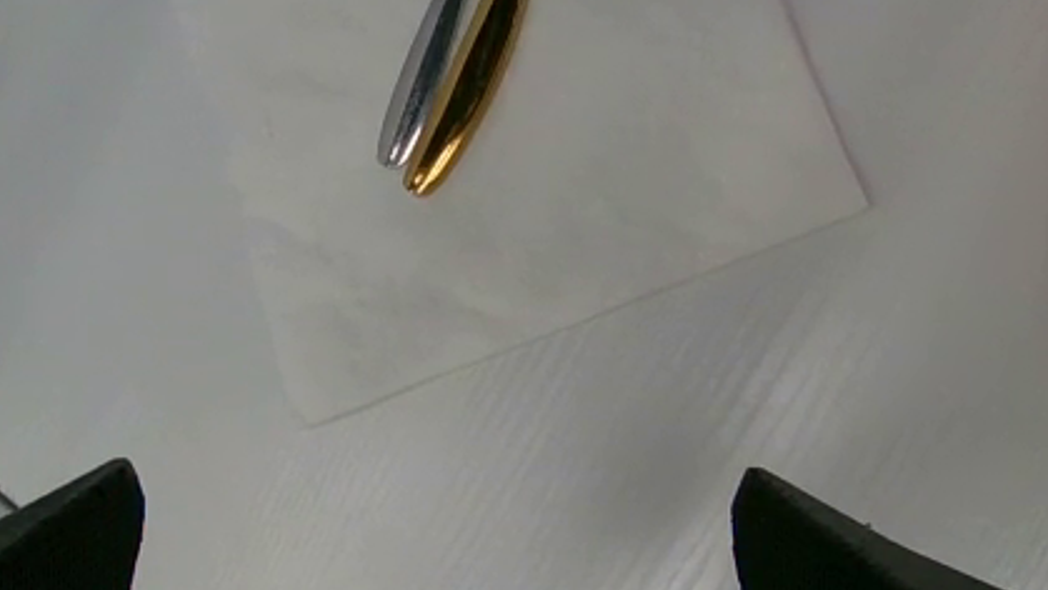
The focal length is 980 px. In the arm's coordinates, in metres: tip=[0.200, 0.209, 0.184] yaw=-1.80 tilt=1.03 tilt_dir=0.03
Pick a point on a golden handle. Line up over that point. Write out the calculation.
Golden handle: at (473, 78)
Spot straight below the gripper: (657, 473)
Gap right in the picture ≈ -0.059 m
Gap up in the picture ≈ 0.133 m
Picture right, in the arm's axes = (cos(yaw), sin(yaw)) = (cos(-1.80), sin(-1.80)) = (-0.227, -0.974)
Picture up, in the arm's axes = (-sin(yaw), cos(yaw)) = (0.974, -0.227)
Move = gap right × picture right + gap up × picture up = -0.059 × (-0.227, -0.974) + 0.133 × (0.974, -0.227) = (0.143, 0.027) m
New position = tip + move = (0.200, 0.209) + (0.143, 0.027) = (0.343, 0.236) m
Distance to move = √(0.143² + 0.027²) = 0.146 m
Lined up to begin with (within 0.02 m)? 0.146 ≥ 0.02, so no
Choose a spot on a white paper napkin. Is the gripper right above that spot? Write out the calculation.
White paper napkin: at (656, 146)
Spot straight below the gripper: (657, 473)
Gap right in the picture ≈ 0.002 m
Gap up in the picture ≈ 0.104 m
Picture right, in the arm's axes = (cos(yaw), sin(yaw)) = (cos(-1.80), sin(-1.80)) = (-0.227, -0.974)
Picture up, in the arm's axes = (-sin(yaw), cos(yaw)) = (0.974, -0.227)
Move = gap right × picture right + gap up × picture up = 0.002 × (-0.227, -0.974) + 0.104 × (0.974, -0.227) = (0.101, -0.026) m
New position = tip + move = (0.200, 0.209) + (0.101, -0.026) = (0.301, 0.183) m
Distance to move = √(0.101² + (-0.026)²) = 0.104 m
Lined up (within 0.02 m)? 0.104 ≥ 0.02, so no
